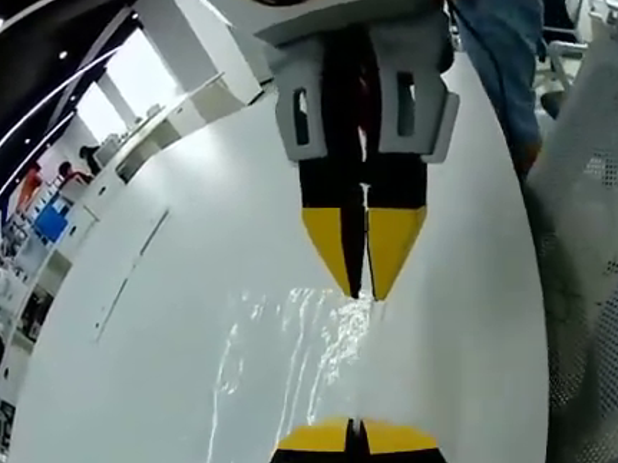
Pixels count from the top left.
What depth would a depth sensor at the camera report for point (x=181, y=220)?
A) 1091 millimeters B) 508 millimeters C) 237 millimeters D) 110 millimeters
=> B
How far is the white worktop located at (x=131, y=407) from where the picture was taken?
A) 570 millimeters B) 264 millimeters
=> B
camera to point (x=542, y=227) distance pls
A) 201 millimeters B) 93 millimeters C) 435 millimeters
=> A
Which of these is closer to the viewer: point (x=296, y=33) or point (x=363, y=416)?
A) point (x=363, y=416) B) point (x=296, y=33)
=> B
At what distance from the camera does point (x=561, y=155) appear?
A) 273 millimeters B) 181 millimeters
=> B
